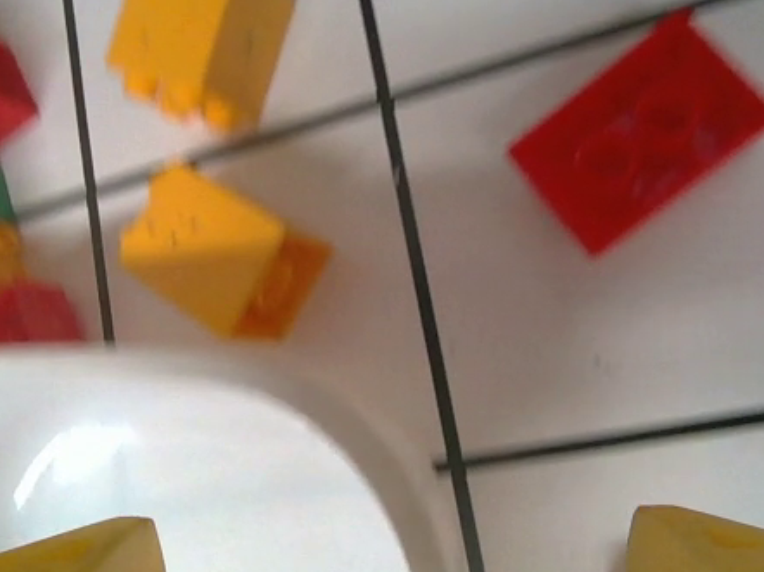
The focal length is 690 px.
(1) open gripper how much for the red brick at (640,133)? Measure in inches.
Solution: Best guess: 1.3 inches.
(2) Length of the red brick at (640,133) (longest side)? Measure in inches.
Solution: About 1.8 inches.
